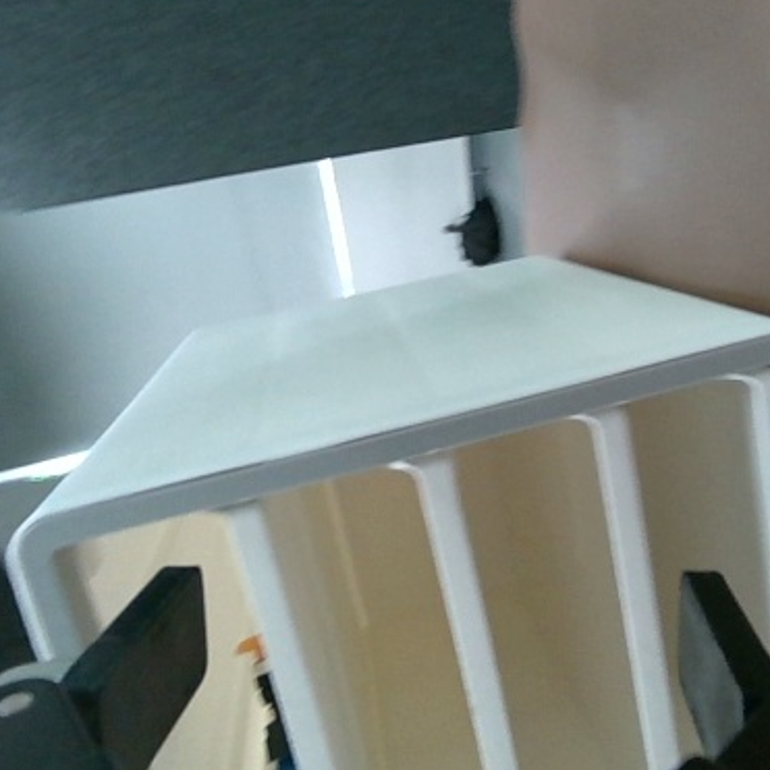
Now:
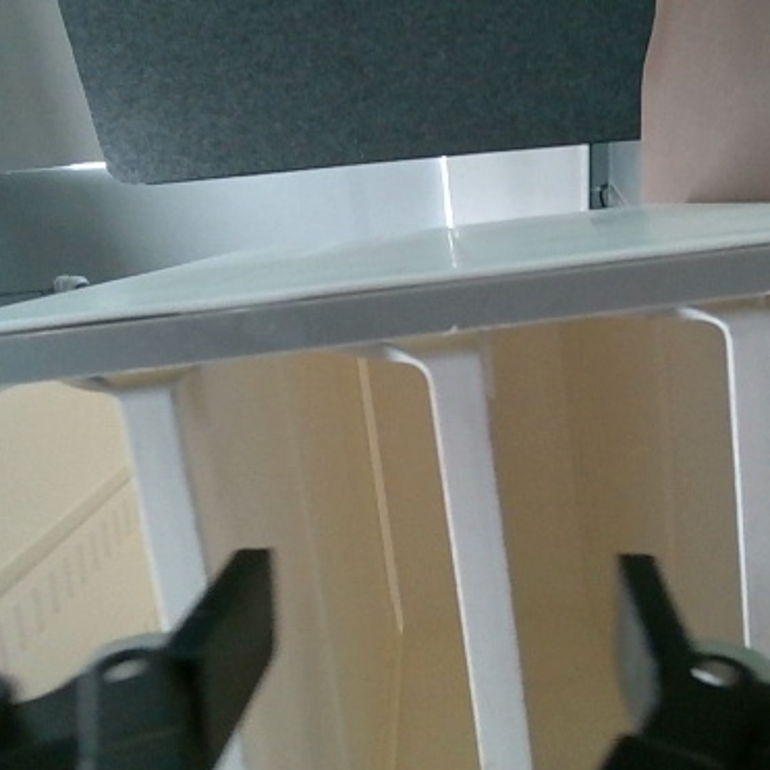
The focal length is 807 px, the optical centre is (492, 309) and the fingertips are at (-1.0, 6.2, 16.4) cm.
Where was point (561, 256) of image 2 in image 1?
[495, 392]
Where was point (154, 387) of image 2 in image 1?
[248, 505]
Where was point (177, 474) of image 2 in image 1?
[269, 558]
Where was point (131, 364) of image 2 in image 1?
[239, 497]
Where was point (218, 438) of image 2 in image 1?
[278, 526]
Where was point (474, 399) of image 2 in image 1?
[449, 486]
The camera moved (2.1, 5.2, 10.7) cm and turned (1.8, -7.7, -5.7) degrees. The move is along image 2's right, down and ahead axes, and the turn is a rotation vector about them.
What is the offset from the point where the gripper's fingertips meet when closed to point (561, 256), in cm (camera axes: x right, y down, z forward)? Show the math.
Same point in image 1: (495, 392)
Lens distortion: small
With the camera's turn undone = (495, 392) rotated by (-1.8, 7.7, 5.7) degrees = (595, 424)
Shift in y = 424 - 256 = 168 px
Pixels from centre = 424 - 309 = 115 px
Depth = (focal length * move down - pixels from centre * move ahead) / shift = (807 * 5.2 - 115 * 10.7) / 168 = (4196.4 - 1230.5) / 168 = 2965.9 / 168 = 17.7 cm
Right of the camera = (x - centre x) * depth / focal length = (561 - 492) * 17.7 / 807 = 1.5 cm
Down from the camera = (y - centre y) * depth / focal length = (256 - 309) * 17.7 / 807 = -1.2 cm
Offset = (right, down, depth) - fingertips = (1.5, -1.2, 17.7) - (-1.0, 6.2, 16.4) = (2.5, -7.4, 1.3) cm
Between the fingers? no
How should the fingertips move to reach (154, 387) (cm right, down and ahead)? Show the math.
Same point in image 1: (248, 505)
Lens distortion: small
With the camera's turn undone = (248, 505) rotated by (-1.8, 7.7, 5.7) degrees = (342, 506)
Shift in x = 342 - 154 = 188 px
Pixels from centre = 342 - 492 = -150 px
Depth = (focal length * move right - pixels from centre * move ahead) / shift = (807 * 2.1 - (-150) * 10.7) / 188 = (1694.7 - (-1605)) / 188 = 3299.7 / 188 = 17.6 cm
Right of the camera = (x - centre x) * depth / focal length = (154 - 492) * 17.6 / 807 = -7.4 cm
Down from the camera = (y - centre y) * depth / focal length = (387 - 309) * 17.6 / 807 = 1.7 cm
Offset = (right, down, depth) - fingertips = (-7.4, 1.7, 17.6) - (-1.0, 6.2, 16.4) = (-6.4, -4.5, 1.2) cm
Between the fingers? no
